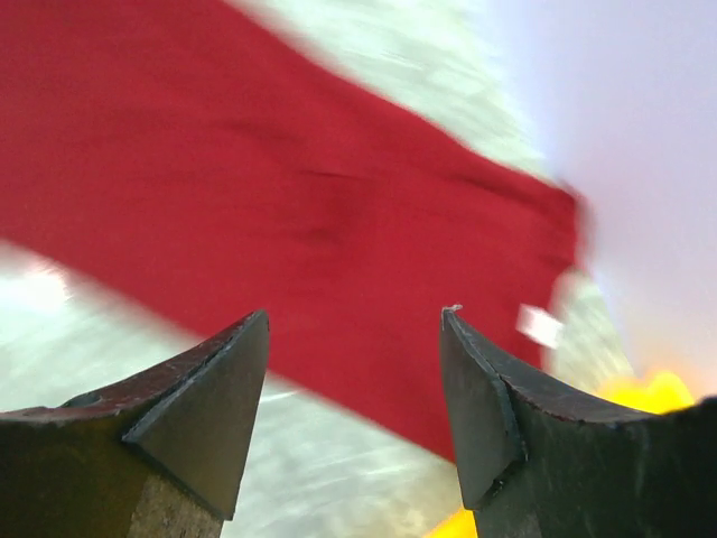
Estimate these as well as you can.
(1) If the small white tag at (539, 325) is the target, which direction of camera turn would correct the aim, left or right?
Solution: Right
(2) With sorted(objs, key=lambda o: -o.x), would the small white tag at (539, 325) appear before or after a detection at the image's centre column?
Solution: Before
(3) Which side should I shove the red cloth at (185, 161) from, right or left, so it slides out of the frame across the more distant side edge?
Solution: Left
